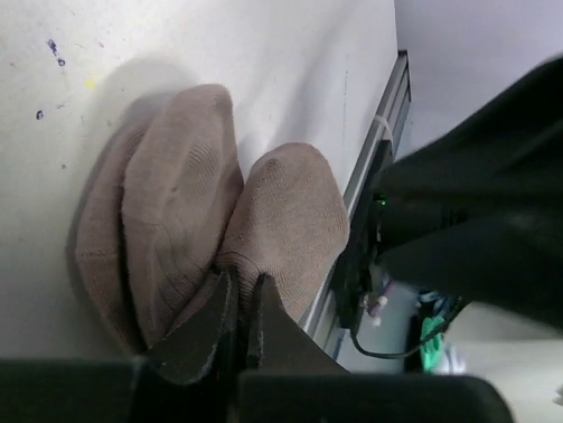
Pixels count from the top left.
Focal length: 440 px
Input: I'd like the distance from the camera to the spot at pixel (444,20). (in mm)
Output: 535
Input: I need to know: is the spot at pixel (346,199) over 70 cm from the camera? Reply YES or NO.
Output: NO
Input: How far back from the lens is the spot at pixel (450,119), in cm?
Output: 61.7
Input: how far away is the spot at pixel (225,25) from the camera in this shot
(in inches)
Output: 6.9
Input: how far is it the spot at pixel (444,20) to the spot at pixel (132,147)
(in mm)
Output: 520
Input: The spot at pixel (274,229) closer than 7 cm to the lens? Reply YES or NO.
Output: NO
